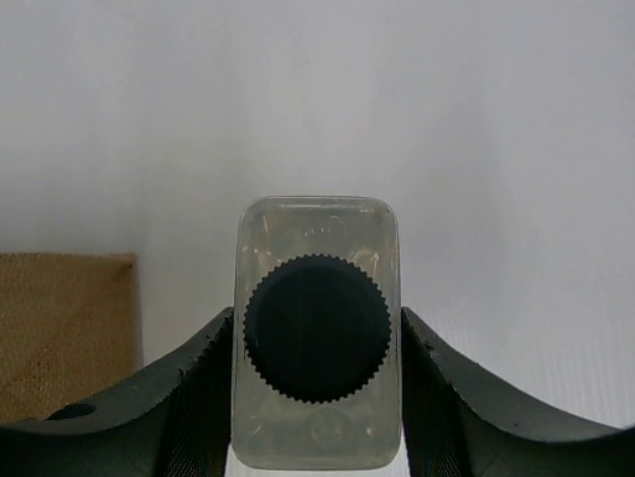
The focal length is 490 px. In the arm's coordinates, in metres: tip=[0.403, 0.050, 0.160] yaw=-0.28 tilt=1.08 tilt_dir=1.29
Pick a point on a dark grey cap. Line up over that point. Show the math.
Dark grey cap: at (318, 328)
Going straight down, the gripper lands at: (318, 317)
Offset right in the picture ≈ 0.001 m
Offset up in the picture ≈ -0.005 m
Picture right, in the arm's axes = (cos(yaw), sin(yaw)) = (cos(-0.28), sin(-0.28)) = (0.961, -0.276)
Picture up, in the arm's axes = (-sin(yaw), cos(yaw)) = (0.276, 0.961)
Move = offset right * picture right + offset up * picture up = 0.001 * (0.961, -0.276) + (-0.005) * (0.276, 0.961) = (0.000, -0.005) m
New position = tip + move = (0.403, 0.050) + (0.000, -0.005) = (0.403, 0.045) m
Length of the move = sqrt(0.000^2 + (-0.005)^2) = 0.005 m
Lined up to begin with (within 0.02 m)? 0.005 < 0.02, so yes
